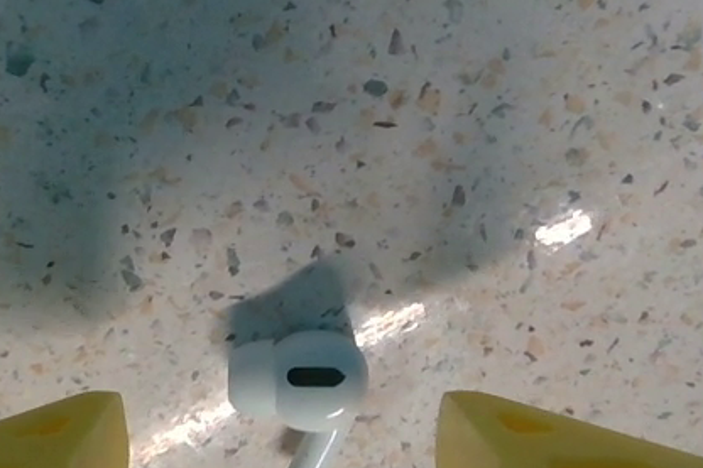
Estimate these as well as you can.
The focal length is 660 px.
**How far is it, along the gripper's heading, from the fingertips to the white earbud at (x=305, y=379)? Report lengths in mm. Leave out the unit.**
8

